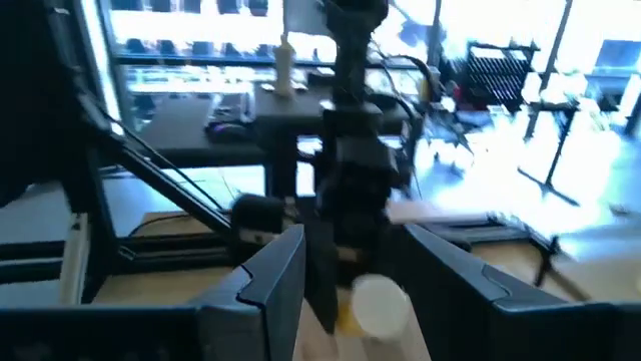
move to the white cap at <382, 305> in tool frame: Right: 1.5 centimeters, down: 5.0 centimeters, forward: 2.3 centimeters
